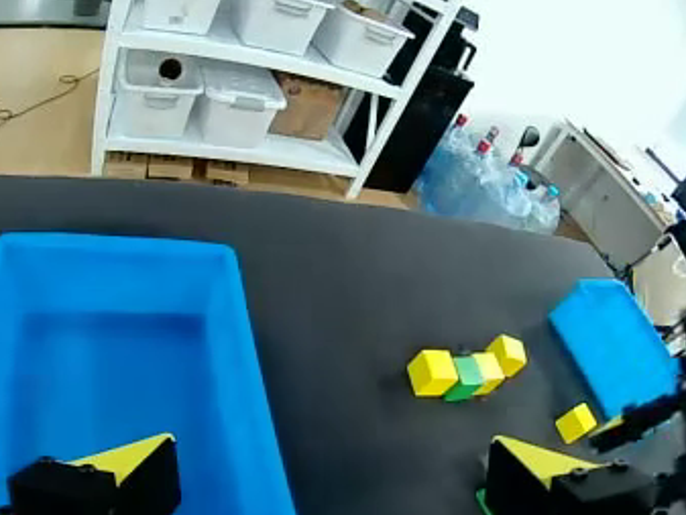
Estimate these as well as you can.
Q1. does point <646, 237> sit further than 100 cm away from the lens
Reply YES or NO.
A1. YES

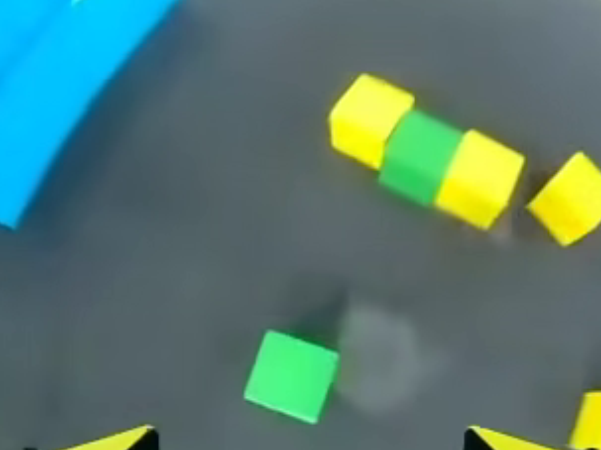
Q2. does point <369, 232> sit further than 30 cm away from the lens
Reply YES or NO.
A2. NO

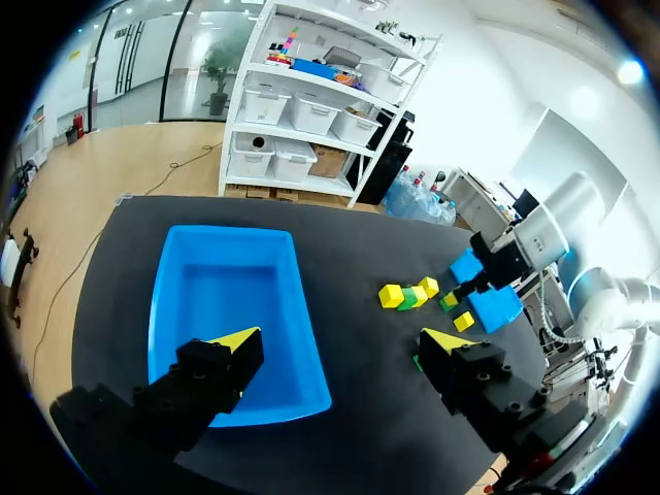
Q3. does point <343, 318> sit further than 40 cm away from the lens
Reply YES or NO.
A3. NO

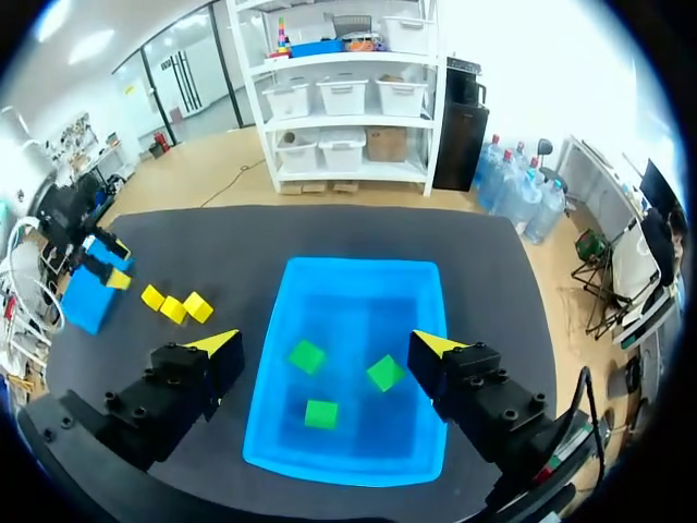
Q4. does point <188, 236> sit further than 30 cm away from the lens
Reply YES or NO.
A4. YES

